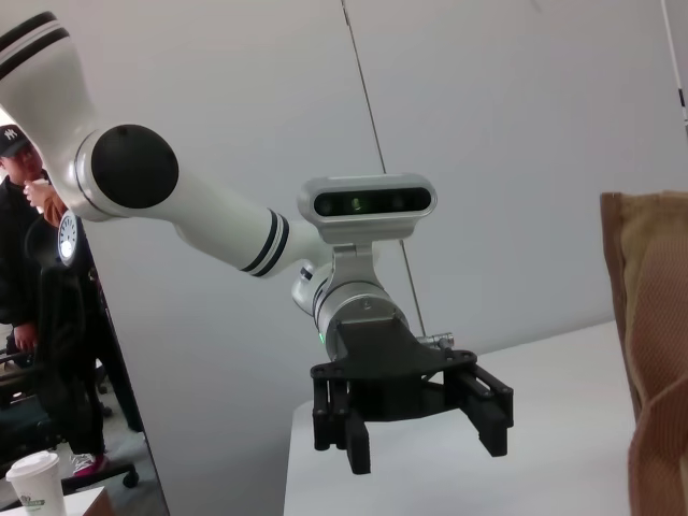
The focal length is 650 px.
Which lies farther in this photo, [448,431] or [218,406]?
[218,406]

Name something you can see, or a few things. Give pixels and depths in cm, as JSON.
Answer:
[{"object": "paper cup", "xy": [38, 484], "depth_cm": 86.0}]

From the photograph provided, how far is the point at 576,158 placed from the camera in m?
0.86

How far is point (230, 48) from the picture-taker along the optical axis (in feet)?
2.67

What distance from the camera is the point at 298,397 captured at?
2.830 ft

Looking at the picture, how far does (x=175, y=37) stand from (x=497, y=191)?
1.481ft

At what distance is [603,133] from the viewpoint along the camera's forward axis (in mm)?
864

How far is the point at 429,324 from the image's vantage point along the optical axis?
0.87 m

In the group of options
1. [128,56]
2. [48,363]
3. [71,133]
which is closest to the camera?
[71,133]

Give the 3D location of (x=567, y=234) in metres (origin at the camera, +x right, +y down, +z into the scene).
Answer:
(0.288, -0.033, 0.874)

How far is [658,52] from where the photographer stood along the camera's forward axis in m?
0.86

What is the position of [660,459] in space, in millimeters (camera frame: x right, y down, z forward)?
(100, 65, 212)

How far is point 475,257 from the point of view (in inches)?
34.15

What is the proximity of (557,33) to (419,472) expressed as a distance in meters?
0.59

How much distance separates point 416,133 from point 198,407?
0.46 m

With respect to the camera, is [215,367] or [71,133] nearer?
[71,133]

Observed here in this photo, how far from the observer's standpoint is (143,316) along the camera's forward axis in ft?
2.75

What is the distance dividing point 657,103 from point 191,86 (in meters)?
0.60
